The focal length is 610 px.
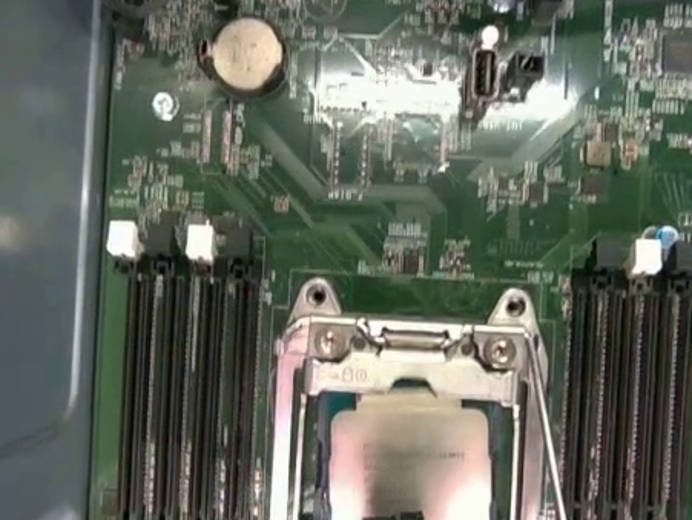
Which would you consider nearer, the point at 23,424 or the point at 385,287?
the point at 23,424

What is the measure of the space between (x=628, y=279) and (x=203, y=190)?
0.391 ft

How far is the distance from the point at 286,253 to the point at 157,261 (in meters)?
0.04

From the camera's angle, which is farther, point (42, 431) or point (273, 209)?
point (273, 209)

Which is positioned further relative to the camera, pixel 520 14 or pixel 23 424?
pixel 520 14

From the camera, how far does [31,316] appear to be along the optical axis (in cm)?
14.6

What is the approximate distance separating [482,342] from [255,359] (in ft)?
0.21

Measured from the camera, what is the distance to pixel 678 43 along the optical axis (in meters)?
0.17

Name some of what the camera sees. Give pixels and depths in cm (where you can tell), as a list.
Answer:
- thin wire locking lever (548, 457)
- cpu cover (402, 365): 16.4 cm

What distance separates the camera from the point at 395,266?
0.17 meters

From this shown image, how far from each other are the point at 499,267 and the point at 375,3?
0.08m

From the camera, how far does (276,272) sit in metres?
0.17

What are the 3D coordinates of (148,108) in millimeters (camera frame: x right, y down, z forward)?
(-57, -43, 179)

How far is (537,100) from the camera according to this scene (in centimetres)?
17.4

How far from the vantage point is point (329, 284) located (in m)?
0.17

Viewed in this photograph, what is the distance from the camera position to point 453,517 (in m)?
0.16

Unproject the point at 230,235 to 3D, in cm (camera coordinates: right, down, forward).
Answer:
(-3.0, -0.6, 15.8)

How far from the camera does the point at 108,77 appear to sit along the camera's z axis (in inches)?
7.03
